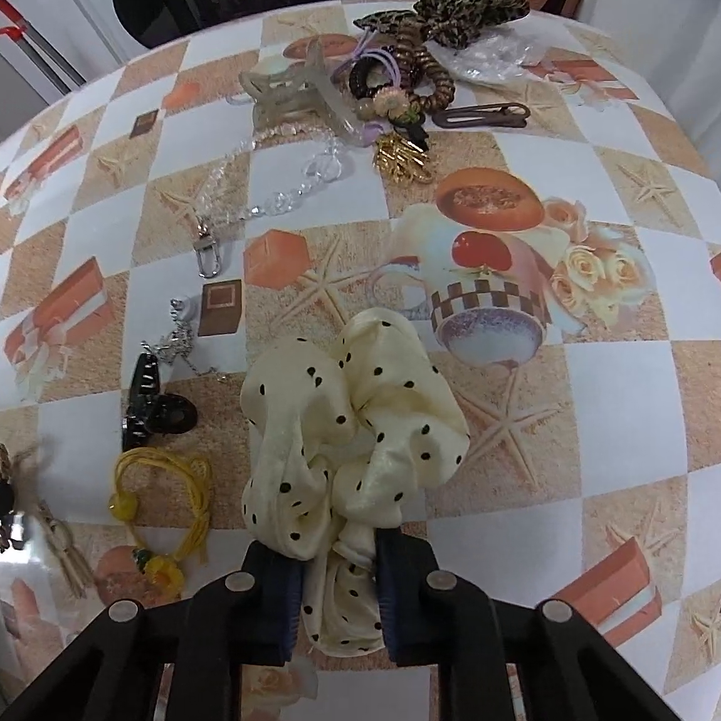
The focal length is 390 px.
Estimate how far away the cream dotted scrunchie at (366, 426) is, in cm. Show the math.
True span ≈ 6.0 cm
Edges: (255, 536), (463, 417)
Span in the image = √((463 − 255)² + (536 − 417)²) = 240 px
Depth = focal length × true span / span in the image = 390 × 6.0 / 240 = 9.8 cm
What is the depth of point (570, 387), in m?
0.138
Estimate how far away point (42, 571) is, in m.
0.158
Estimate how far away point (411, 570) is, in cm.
8.0
